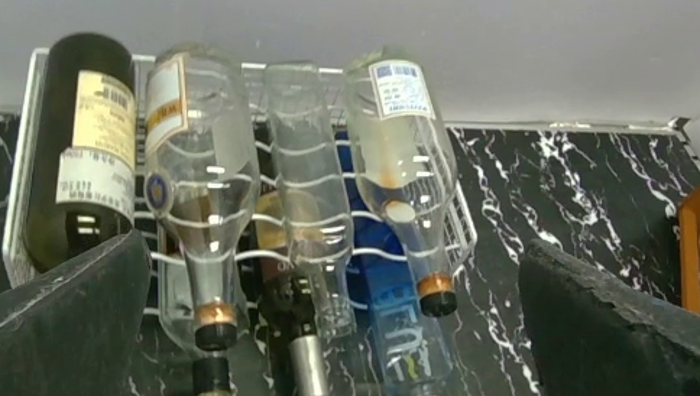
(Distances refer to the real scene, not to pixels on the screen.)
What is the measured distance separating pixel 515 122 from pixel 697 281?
0.997 feet

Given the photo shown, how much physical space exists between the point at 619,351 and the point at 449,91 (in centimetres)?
75.7

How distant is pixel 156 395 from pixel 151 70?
0.947 feet

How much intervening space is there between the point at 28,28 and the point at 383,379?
488mm

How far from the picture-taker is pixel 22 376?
0.09 metres

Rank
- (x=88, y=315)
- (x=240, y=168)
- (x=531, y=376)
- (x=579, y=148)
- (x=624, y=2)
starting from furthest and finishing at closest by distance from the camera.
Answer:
(x=579, y=148) > (x=624, y=2) > (x=531, y=376) > (x=240, y=168) > (x=88, y=315)

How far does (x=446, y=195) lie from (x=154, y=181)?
0.796 feet

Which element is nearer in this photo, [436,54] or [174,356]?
[174,356]

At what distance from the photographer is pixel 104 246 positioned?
13.1 cm

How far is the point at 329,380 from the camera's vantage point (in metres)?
0.59

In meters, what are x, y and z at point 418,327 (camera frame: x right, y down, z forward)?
(0.062, 0.116, 0.570)

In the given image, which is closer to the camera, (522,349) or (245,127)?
(245,127)

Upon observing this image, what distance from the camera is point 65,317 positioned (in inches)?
4.16

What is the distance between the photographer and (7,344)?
8.8 cm

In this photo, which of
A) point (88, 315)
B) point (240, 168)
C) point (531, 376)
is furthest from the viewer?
point (531, 376)

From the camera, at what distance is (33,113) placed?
493 millimetres

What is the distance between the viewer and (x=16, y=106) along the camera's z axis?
0.68 metres

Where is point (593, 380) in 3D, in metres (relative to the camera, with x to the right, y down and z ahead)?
(0.041, 0.030, 0.106)

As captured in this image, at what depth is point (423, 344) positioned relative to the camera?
1.851 feet

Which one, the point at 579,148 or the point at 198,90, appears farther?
the point at 579,148

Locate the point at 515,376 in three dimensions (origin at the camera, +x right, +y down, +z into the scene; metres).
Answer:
(0.168, 0.181, 0.646)

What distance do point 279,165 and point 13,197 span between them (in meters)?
0.21

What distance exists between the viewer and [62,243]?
420mm
